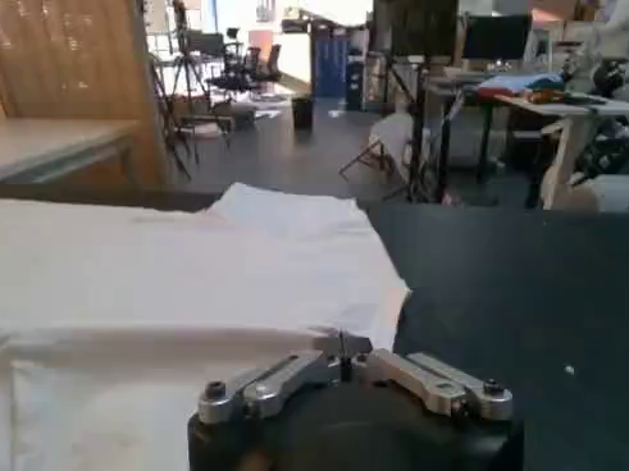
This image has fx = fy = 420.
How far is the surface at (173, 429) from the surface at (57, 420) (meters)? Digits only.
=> 0.076
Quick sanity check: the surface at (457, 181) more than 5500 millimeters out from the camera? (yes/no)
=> No.
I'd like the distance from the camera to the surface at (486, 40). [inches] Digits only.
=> 145.1
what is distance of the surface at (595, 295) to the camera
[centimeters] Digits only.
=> 37.4
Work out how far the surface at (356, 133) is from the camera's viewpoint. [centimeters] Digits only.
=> 503.2
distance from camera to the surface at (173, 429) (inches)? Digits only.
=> 9.8
